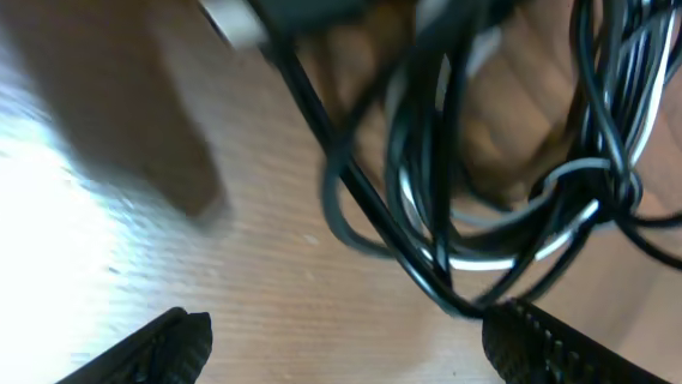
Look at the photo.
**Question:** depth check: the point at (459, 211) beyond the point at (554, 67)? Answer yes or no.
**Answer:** yes

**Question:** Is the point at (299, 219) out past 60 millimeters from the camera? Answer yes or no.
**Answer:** yes

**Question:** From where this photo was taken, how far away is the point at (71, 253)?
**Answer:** 101 millimeters or so.

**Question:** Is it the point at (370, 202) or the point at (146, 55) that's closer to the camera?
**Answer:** It's the point at (146, 55).

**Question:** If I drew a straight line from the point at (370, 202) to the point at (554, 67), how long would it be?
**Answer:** Just about 82 millimeters.

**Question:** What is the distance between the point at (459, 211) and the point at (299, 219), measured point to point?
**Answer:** Best guess: 69 millimeters.

